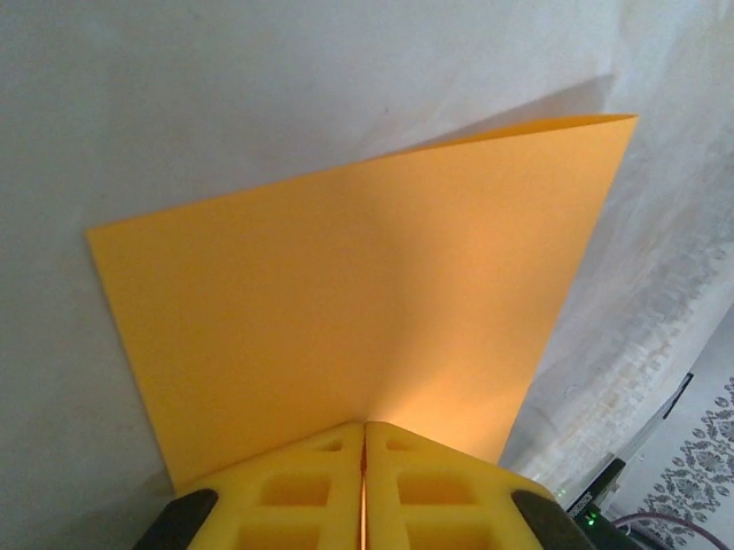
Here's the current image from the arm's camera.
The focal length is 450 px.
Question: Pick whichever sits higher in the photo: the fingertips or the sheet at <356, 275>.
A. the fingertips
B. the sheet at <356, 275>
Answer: B.

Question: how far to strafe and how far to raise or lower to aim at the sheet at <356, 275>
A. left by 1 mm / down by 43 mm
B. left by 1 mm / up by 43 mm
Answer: B.

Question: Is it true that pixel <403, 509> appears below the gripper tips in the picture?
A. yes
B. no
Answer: A.

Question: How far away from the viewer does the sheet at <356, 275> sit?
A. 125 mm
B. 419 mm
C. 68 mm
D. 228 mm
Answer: C.

